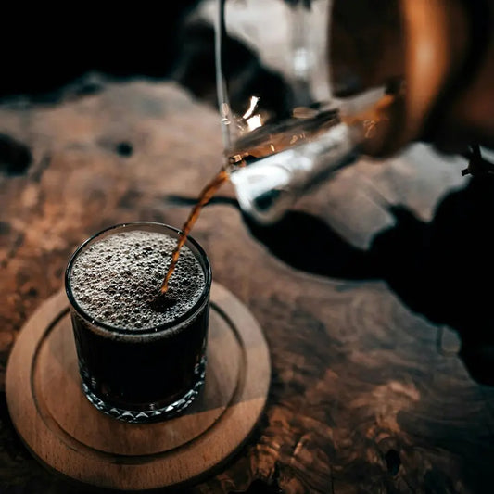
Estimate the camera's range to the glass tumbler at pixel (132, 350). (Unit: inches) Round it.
about 18 in
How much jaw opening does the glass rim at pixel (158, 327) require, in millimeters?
about 76 mm
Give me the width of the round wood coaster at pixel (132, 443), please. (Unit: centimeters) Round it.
about 15 cm
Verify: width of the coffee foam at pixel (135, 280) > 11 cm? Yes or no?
no
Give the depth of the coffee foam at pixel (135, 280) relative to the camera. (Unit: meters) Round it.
about 0.49 m
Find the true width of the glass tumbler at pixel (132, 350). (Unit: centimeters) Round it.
about 7 cm
